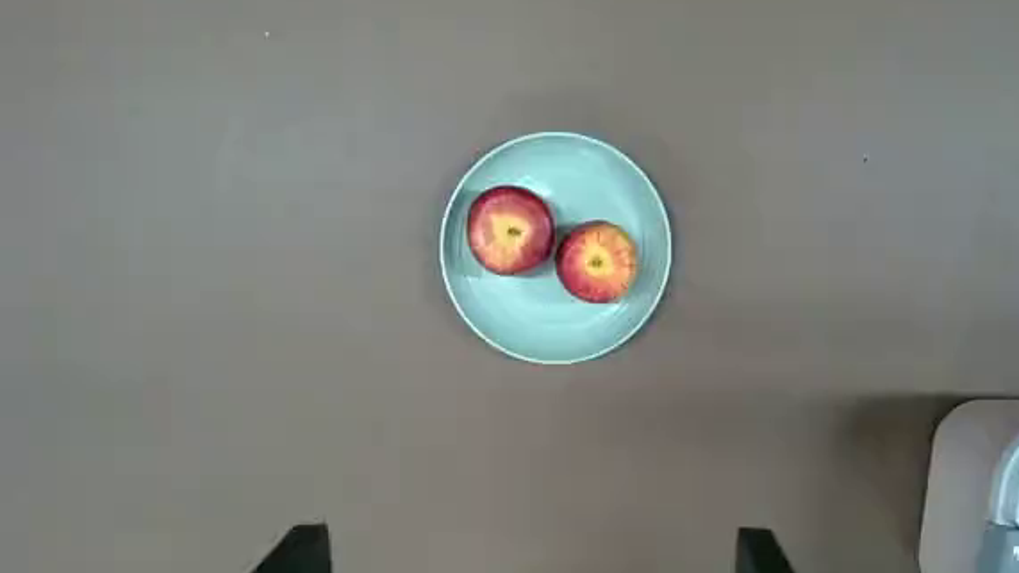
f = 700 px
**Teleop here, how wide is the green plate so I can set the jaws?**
Measured across, the green plate comes to 19.8 centimetres.

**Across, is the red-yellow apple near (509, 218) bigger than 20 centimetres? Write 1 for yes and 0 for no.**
0

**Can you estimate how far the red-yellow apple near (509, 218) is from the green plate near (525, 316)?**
Going straight from the green plate near (525, 316) to the red-yellow apple near (509, 218) covers 10.6 centimetres.

